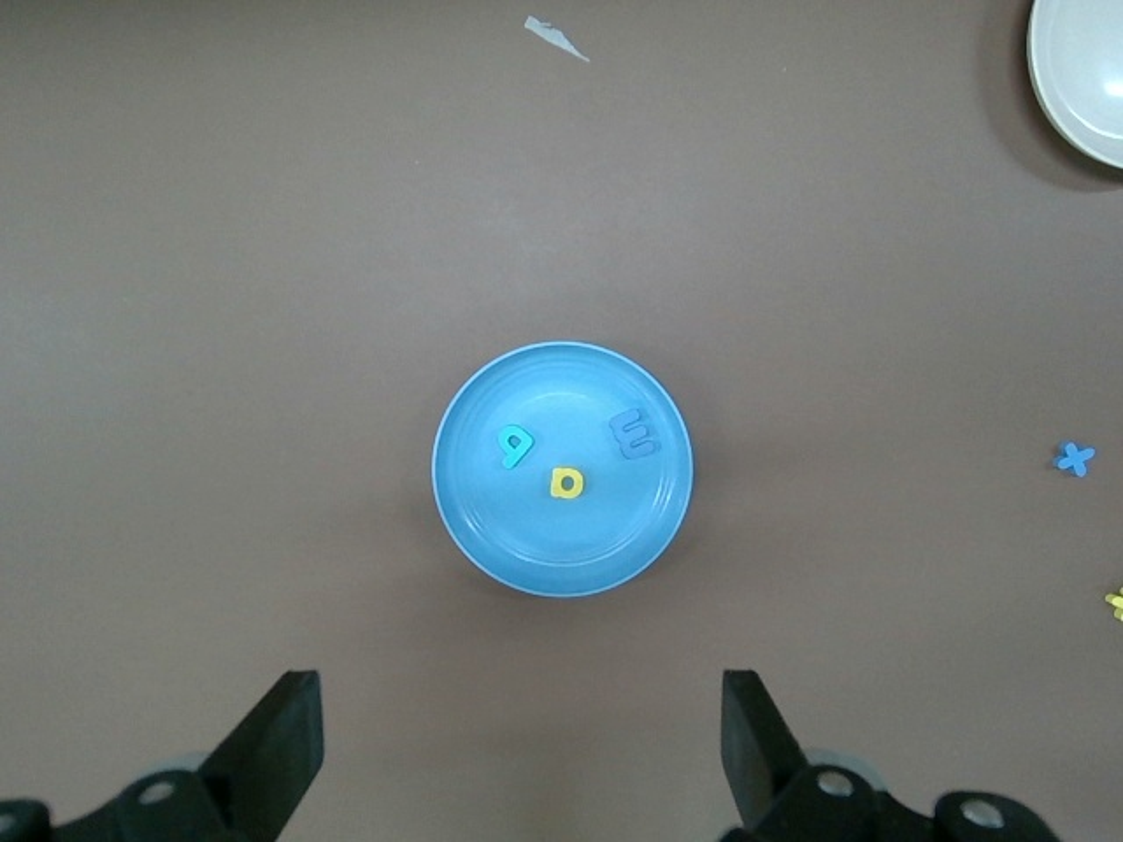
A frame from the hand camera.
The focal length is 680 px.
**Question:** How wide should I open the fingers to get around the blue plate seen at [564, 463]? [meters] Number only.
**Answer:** 0.197

